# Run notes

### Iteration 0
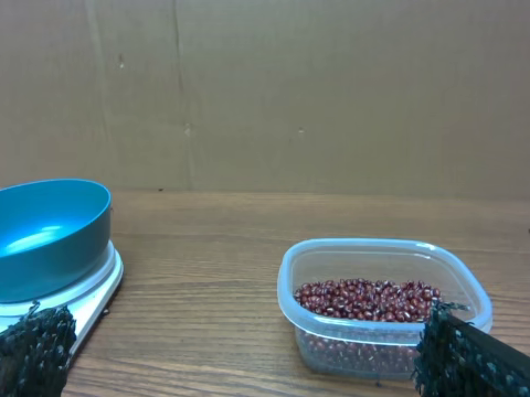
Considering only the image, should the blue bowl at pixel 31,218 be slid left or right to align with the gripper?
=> Right.

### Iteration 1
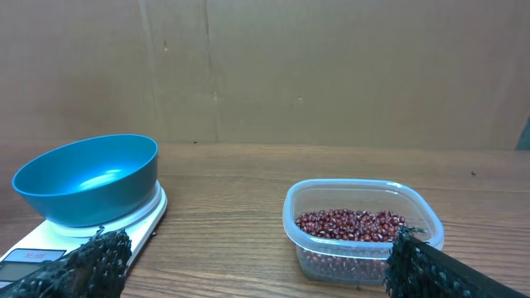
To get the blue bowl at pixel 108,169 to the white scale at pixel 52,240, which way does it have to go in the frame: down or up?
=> Down.
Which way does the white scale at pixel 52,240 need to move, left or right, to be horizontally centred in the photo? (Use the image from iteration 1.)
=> Right.
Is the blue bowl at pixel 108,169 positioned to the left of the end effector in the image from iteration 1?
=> Yes.
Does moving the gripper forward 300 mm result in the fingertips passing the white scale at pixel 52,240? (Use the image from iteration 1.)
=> Yes.
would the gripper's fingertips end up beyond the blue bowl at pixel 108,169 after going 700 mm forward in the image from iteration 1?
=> Yes.
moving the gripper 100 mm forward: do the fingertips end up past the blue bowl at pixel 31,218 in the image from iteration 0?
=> No.
